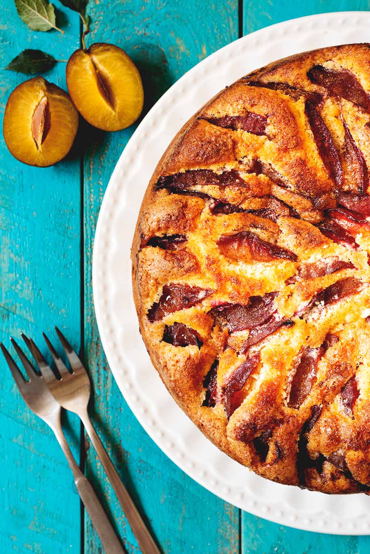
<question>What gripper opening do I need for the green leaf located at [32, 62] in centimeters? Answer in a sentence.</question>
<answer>That'd be about 1.5 cm.</answer>
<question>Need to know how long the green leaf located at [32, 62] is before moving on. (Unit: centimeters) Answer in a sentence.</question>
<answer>It comes to about 2.9 cm.</answer>
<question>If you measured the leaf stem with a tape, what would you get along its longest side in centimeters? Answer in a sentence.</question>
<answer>That's around 2.3 cm.</answer>
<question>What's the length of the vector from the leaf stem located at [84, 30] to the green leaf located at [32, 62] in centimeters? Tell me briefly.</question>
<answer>About 3.6 cm.</answer>
